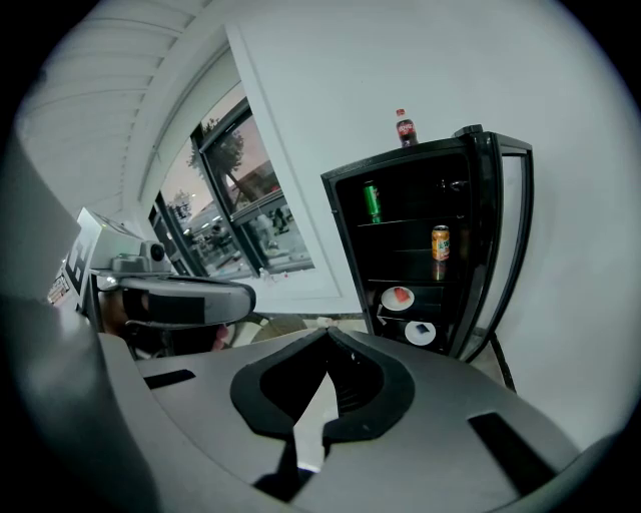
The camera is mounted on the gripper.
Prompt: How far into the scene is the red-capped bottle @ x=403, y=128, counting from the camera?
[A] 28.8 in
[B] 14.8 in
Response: [B]

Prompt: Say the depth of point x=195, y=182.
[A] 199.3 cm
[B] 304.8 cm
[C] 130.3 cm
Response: [C]

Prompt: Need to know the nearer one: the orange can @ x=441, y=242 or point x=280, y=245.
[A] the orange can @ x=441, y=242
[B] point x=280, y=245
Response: [A]

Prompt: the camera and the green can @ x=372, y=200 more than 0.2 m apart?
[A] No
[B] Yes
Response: [B]

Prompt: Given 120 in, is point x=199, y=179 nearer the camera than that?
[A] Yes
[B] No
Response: [A]

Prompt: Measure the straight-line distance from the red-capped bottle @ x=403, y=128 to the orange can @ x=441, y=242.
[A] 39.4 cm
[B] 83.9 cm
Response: [A]

